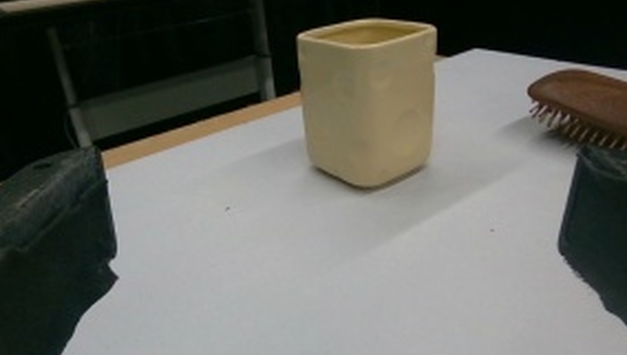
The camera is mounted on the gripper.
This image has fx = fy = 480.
**How far is pixel [473, 69] from pixel [173, 5] (inches)?**
32.9 in

**How far is pixel [140, 157] from pixel [449, 104] (inches)?**
13.1 in

**How far is pixel [36, 91] from pixel [168, 100] (inches)?**
17.7 in

**Estimate how far from the lens pixel [173, 5] is. (in inches)**
46.9 in

**What distance is pixel [449, 104] from the camera at (inches)?**
20.7 in

**Estimate the distance from the camera to pixel [168, 100]. (in inches)**
72.3 in

**Tell me the distance from the viewpoint to pixel [36, 91]. (in inches)**
63.5 in

**What's the depth to pixel [140, 157] (inches)?**
19.3 in

